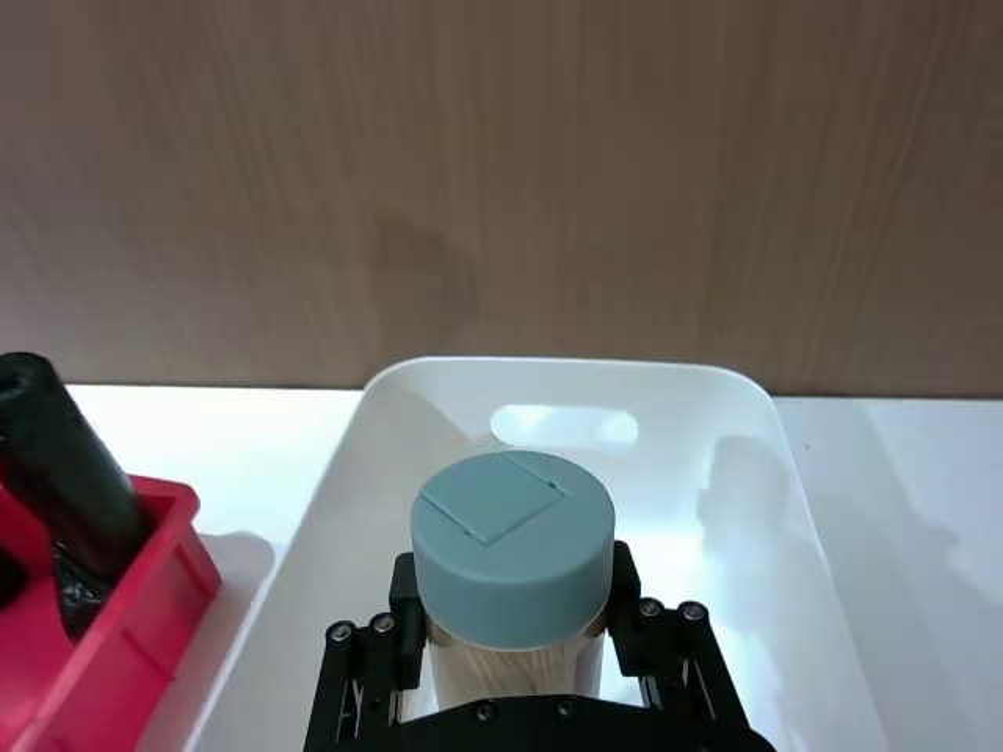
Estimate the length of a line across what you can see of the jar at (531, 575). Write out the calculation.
Actual span ~ 4.3 cm
Opposite edges: (417, 585), (612, 568)
Span in the image = sqrt((612 - 417)**2 + (585 - 568)**2) = 196 px
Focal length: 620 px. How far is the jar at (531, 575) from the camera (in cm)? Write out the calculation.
Distance = focal length * actual span / span in the image = 620 * 4.3 / 196 = 13.6 cm
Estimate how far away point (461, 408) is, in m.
0.34
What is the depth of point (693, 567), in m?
0.34
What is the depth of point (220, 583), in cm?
36.1
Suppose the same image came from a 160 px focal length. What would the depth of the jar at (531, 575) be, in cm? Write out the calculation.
Distance = focal length * actual span / span in the image = 160 * 4.3 / 196 = 3.5 cm
